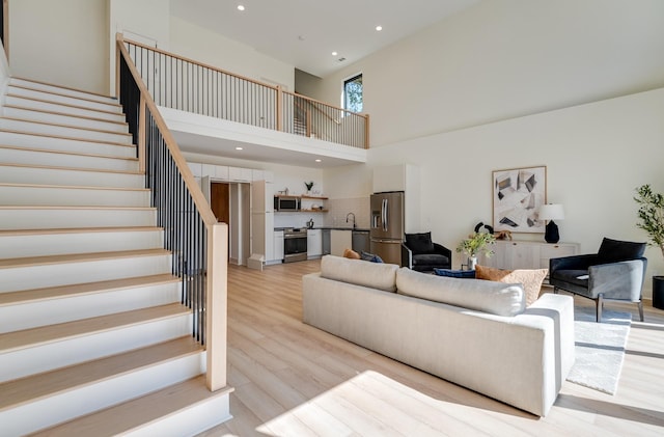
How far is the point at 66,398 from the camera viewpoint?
148 centimetres

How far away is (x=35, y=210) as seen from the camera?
7.83ft

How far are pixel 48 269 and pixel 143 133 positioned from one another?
68.3 inches

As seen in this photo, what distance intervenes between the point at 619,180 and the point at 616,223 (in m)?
0.64

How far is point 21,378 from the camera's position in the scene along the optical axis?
5.18ft

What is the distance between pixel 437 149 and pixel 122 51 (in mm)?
5637

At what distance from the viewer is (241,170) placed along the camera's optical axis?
720cm

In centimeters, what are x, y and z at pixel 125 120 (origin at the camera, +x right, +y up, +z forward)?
(-272, 128, 403)

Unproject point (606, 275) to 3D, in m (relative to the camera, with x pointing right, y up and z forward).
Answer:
(3.00, -0.62, 3.36)

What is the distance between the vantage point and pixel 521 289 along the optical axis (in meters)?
2.11

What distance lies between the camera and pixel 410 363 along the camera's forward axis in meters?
2.49

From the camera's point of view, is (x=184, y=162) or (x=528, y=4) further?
(x=528, y=4)

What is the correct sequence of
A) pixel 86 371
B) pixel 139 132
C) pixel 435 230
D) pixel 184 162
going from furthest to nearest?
pixel 435 230 → pixel 139 132 → pixel 184 162 → pixel 86 371

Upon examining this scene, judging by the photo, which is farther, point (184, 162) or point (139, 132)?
point (139, 132)

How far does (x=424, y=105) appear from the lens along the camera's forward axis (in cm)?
694

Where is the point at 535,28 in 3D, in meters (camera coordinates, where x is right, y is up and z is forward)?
(3.54, 3.30, 5.32)

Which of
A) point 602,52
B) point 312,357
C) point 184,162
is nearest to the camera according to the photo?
point 184,162

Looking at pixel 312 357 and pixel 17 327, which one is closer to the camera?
pixel 17 327

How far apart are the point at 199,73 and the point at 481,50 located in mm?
6044

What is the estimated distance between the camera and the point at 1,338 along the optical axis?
1642mm

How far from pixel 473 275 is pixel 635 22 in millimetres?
4983

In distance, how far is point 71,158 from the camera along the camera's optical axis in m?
3.02

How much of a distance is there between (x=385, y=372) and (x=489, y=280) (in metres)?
1.07
